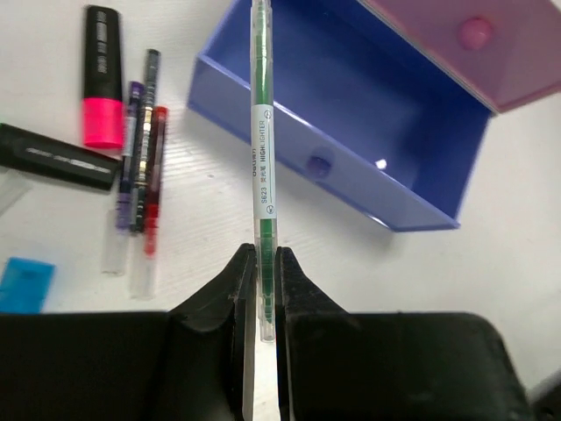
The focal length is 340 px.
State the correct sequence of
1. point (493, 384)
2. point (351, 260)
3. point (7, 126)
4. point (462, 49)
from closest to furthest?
point (493, 384), point (7, 126), point (462, 49), point (351, 260)

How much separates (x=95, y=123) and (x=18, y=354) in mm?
245

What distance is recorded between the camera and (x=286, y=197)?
29.6cm

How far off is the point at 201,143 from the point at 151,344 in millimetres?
257

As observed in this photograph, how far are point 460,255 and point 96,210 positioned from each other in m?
0.344

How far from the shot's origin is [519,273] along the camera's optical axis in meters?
0.389

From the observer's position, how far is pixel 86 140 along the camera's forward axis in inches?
9.32

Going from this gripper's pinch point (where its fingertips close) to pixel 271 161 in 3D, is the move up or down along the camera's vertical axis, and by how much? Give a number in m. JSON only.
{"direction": "up", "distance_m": 0.040}

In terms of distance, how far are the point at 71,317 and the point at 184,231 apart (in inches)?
9.27

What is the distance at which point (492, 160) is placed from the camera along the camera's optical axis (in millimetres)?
395

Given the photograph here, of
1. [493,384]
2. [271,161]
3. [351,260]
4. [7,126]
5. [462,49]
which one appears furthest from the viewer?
[351,260]

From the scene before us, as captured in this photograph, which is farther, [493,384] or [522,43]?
[522,43]

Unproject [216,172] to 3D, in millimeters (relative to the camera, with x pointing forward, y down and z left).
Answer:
(277, -35, 54)

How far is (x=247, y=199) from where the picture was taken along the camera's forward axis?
0.284 metres

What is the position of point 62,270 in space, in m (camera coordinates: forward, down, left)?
(0.232, 0.038, 0.150)

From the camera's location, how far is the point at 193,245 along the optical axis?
0.265 m

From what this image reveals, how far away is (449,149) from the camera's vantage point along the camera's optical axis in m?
0.315

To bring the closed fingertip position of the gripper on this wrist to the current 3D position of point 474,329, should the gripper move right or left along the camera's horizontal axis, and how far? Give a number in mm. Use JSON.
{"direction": "right", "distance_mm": 25}

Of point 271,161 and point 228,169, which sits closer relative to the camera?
point 271,161

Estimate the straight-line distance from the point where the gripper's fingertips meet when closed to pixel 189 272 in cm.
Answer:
13.2

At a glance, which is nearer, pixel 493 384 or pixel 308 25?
pixel 493 384

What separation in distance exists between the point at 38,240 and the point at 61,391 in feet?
0.808

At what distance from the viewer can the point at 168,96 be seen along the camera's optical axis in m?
0.271

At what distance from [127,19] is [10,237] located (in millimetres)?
183

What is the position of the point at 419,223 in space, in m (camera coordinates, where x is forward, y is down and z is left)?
(0.289, 0.007, -0.115)

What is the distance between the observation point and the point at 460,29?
0.232 m

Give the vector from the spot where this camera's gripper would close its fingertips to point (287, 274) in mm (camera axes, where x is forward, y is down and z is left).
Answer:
(-43, 2, -7)
